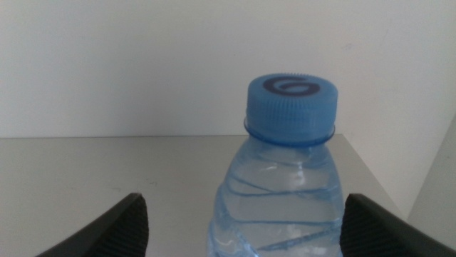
Suppose the fingertips of the gripper sit at the origin. Along the camera axes, x right, y down, z forward, where is the bottle, in mm?
(41, 39, 179)

